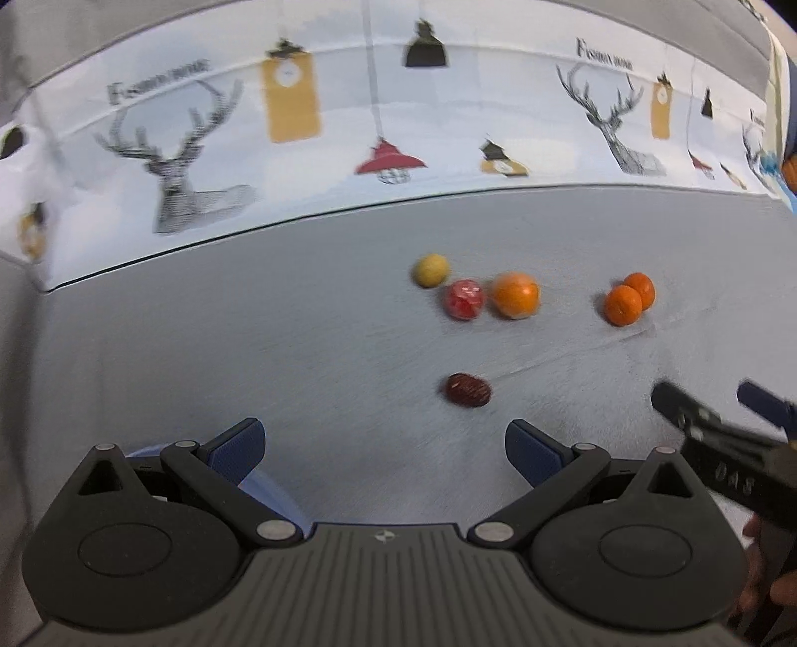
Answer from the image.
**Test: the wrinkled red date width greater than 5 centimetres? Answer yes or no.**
No

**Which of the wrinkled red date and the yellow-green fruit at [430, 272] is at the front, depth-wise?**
The wrinkled red date

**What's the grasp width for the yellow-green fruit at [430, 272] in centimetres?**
3.1 centimetres

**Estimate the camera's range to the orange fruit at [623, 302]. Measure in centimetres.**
27.6 centimetres

